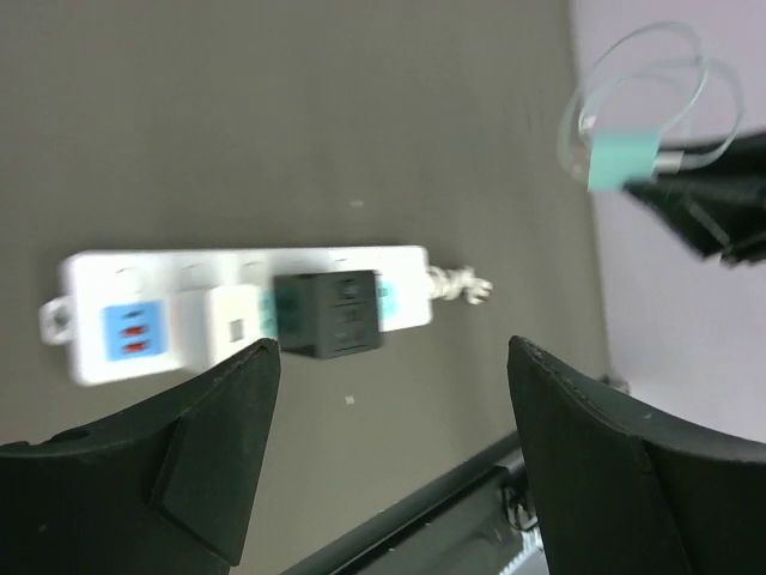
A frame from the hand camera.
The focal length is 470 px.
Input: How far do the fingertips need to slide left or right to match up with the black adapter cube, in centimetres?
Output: 4.5 centimetres to the left or so.
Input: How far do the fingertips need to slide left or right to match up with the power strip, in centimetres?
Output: 16.5 centimetres to the left or so.
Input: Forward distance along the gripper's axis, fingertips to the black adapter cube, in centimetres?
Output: Roughly 11.0 centimetres ahead of the tips.
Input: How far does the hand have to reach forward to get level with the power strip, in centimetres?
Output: Looks like 8.5 centimetres.
